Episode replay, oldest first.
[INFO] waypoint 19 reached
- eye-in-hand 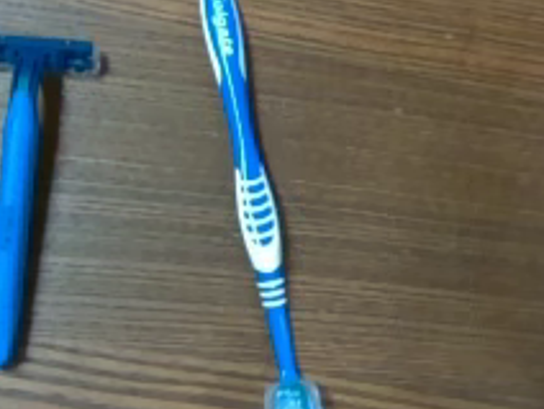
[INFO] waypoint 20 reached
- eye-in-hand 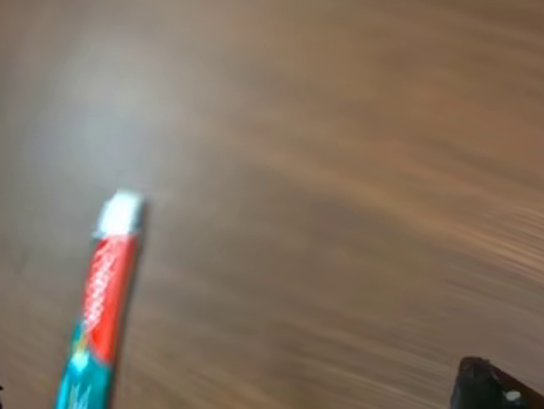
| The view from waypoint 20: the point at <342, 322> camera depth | 32.3 cm |
